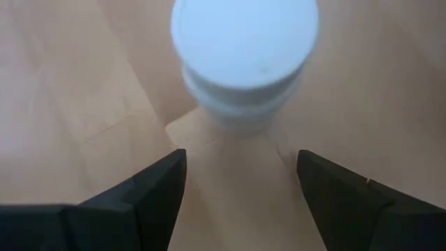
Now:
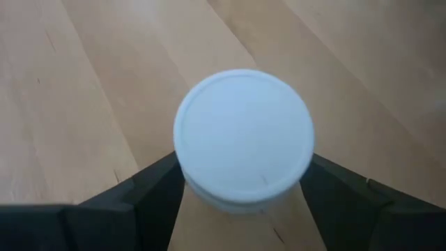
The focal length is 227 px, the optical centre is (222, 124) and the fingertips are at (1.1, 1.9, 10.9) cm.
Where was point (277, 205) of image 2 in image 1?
[279, 123]
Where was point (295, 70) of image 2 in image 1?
out of view
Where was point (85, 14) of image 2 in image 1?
out of view
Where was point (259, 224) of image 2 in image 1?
[263, 145]
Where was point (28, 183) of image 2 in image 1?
[42, 112]
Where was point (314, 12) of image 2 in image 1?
out of view
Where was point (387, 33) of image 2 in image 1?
out of view
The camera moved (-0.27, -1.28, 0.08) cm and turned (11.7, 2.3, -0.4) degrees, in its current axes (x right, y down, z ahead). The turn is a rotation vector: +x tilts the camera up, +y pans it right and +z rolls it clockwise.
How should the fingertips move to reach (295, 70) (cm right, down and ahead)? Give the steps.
In image 1: out of view, so can't triangulate
Estimated depth ≈ 14.7 cm
Right of the camera = (x − centre x) × depth / focal length = (295 − 222) × 14.7 / 227 = 4.7 cm
Down from the camera = (y − centre y) × depth / focal length = (70 − 124) × 14.7 / 227 = -3.5 cm
From the fingertips = (right, down, depth) − fingertips = (4.7, -3.5, 14.7) − (1.1, 1.9, 10.9) = (3.6, -5.4, 3.8) cm
Between the fingers? no
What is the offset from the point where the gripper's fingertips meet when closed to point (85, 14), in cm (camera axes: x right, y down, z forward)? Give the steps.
In image 1: out of view, so can't triangulate
Estimated depth ≈ 17.3 cm
Right of the camera ≈ -10.6 cm
Down from the camera ≈ -8.5 cm
From the fingertips = (right, down, depth) − fingertips = (-10.6, -8.5, 17.3) − (1.1, 1.9, 10.9) = (-11.7, -10.4, 6.4) cm
Between the fingers? no
